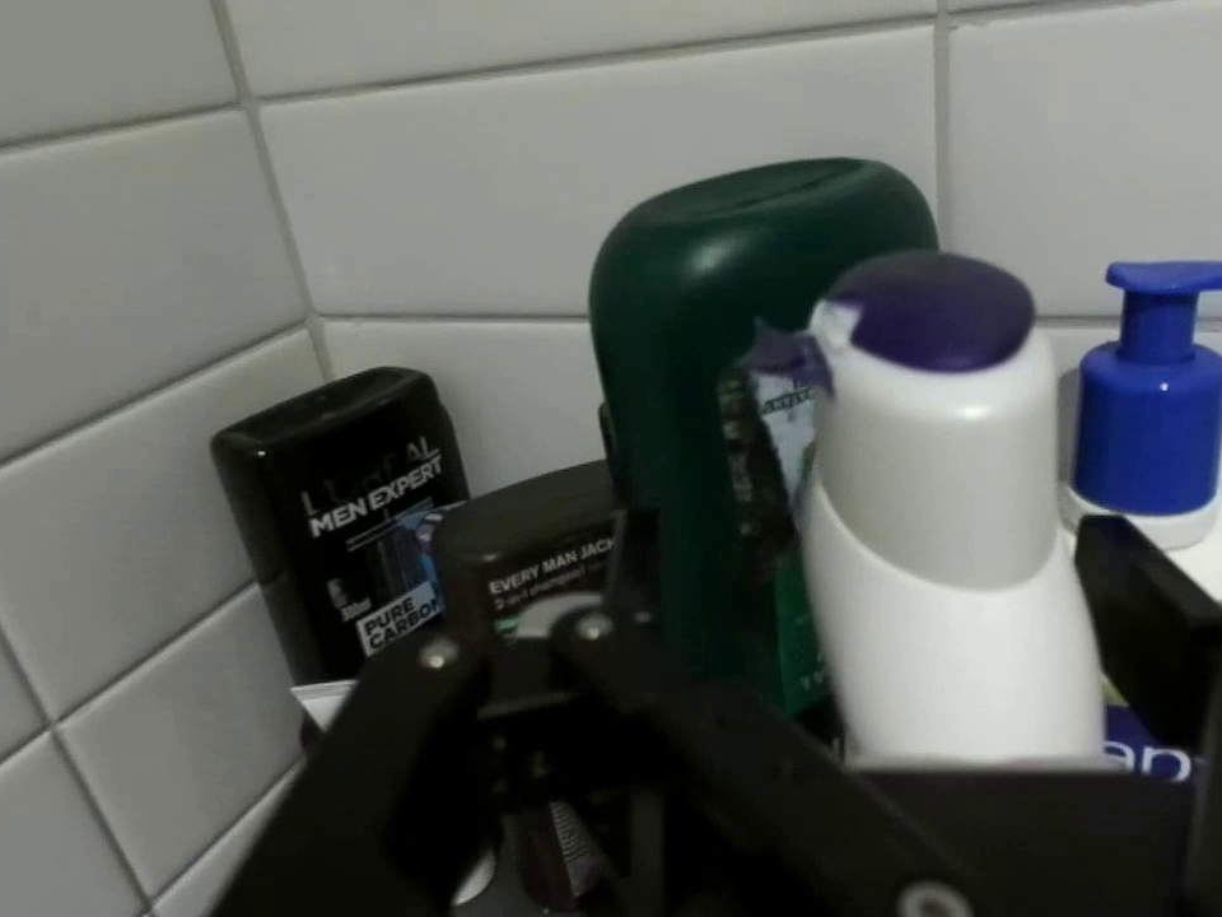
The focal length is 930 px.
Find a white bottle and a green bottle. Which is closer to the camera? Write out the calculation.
White bottle: pixel (959, 650), depth ≈ 11.7 cm
Green bottle: pixel (684, 438), depth ≈ 19.6 cm
Depths: 11.7 < 19.6
Answer: white bottle
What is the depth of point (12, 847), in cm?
25.2
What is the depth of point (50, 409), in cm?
25.2
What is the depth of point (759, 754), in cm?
8.9
